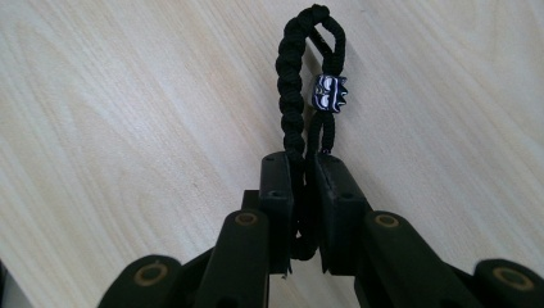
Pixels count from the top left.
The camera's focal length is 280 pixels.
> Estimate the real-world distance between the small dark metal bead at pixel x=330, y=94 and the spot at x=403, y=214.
about 7.1 cm
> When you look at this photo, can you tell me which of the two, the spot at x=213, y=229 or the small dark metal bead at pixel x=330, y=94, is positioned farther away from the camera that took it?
the spot at x=213, y=229
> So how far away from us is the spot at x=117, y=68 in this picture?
about 12.5 cm
